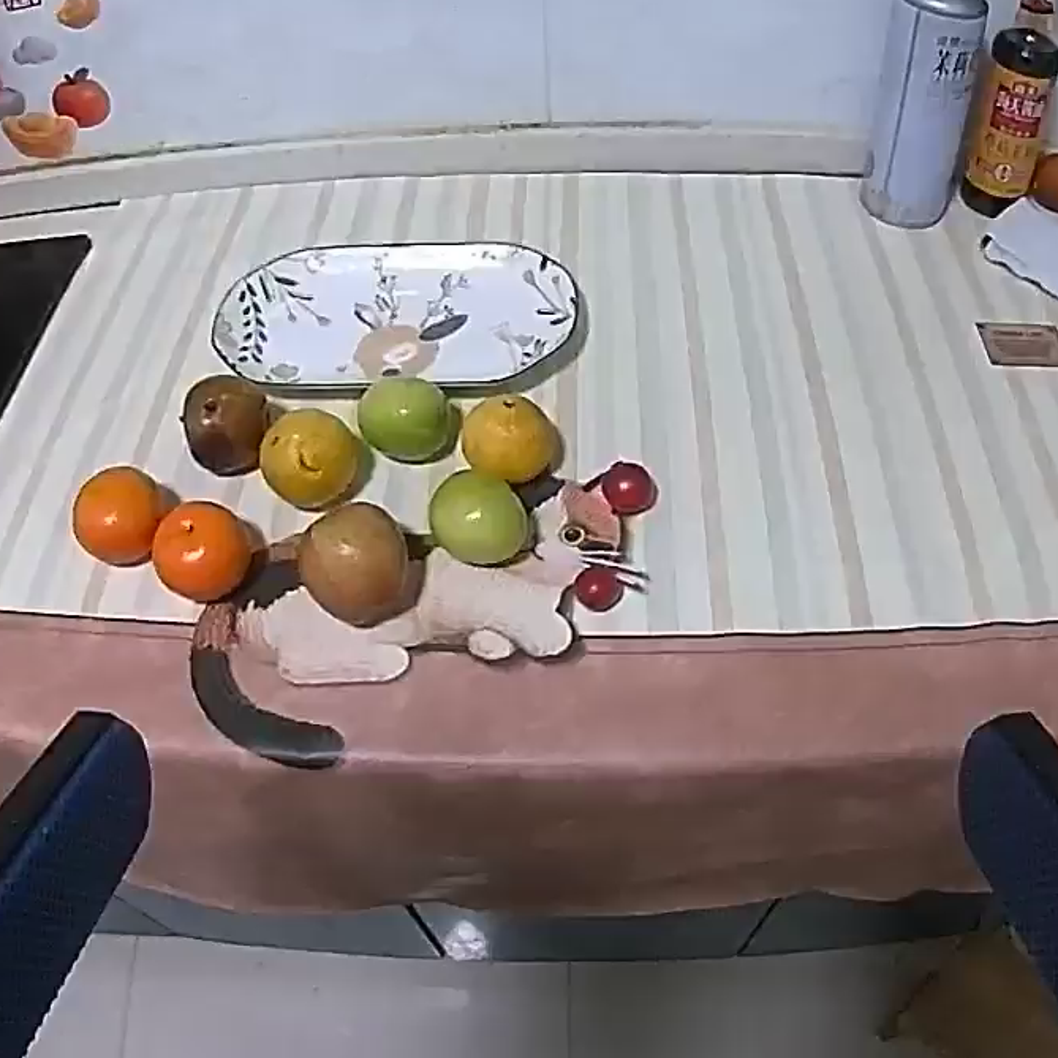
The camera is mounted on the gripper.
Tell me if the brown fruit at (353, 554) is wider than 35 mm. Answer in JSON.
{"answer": true}

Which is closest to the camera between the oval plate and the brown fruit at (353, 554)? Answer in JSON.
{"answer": "brown fruit"}

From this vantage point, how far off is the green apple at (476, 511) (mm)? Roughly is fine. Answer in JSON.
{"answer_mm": 577}

